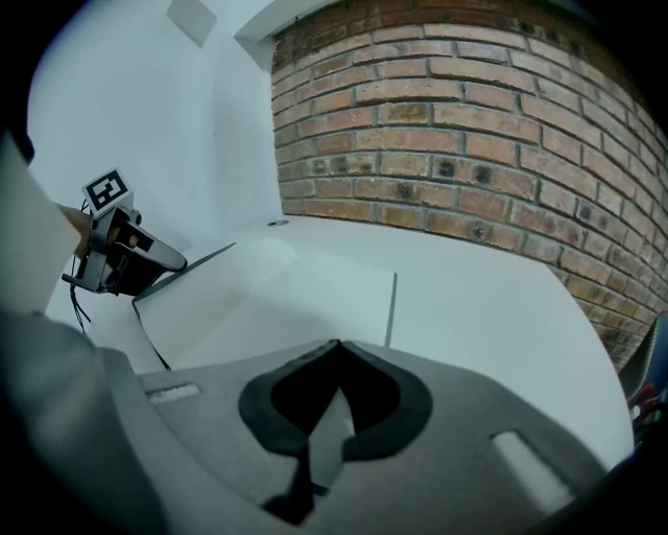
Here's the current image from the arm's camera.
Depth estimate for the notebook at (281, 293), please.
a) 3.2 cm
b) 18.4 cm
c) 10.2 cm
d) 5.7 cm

b)

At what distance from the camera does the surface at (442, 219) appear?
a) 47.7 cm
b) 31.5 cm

b)

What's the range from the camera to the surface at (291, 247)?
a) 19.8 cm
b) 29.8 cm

b)

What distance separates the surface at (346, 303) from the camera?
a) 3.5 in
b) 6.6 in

b)

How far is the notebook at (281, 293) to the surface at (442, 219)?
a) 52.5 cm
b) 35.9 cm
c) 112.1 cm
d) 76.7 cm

b)

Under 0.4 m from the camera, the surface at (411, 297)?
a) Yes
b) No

a)

